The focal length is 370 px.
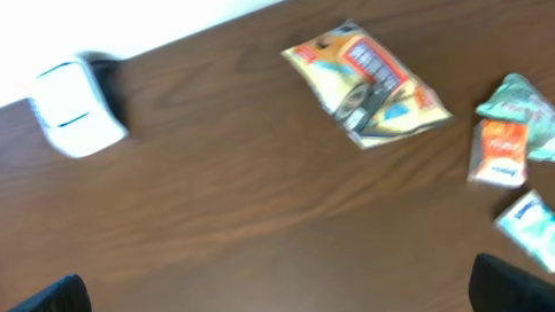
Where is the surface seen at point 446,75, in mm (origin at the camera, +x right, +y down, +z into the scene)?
(233, -112, 519)

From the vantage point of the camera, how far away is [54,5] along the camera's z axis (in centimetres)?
47.6

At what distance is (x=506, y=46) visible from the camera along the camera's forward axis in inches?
20.33

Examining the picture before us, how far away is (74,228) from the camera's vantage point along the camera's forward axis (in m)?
0.548

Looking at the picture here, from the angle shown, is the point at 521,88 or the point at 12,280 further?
the point at 12,280

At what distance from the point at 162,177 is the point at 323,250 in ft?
0.841

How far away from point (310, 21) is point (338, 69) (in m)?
0.128

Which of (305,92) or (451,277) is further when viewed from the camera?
(305,92)

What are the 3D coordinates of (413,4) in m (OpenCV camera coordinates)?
(0.203, -0.228, 0.562)

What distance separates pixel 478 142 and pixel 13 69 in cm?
67.0

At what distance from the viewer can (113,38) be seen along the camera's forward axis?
56.1 centimetres

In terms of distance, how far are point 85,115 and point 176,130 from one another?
12.8 centimetres

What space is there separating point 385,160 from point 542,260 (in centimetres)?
20.4

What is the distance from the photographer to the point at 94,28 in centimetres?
53.2

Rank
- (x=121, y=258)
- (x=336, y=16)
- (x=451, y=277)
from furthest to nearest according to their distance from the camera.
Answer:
(x=336, y=16) → (x=121, y=258) → (x=451, y=277)

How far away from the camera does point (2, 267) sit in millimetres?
550

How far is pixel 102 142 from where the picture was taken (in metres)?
0.555

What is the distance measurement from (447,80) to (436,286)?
272mm

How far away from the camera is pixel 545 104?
0.444 meters

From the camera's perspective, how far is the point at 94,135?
525 millimetres

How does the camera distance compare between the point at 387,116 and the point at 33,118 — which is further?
the point at 33,118

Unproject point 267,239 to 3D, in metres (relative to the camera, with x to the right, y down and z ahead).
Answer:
(-0.014, 0.111, 0.494)

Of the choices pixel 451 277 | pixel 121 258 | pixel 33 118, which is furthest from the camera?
pixel 33 118
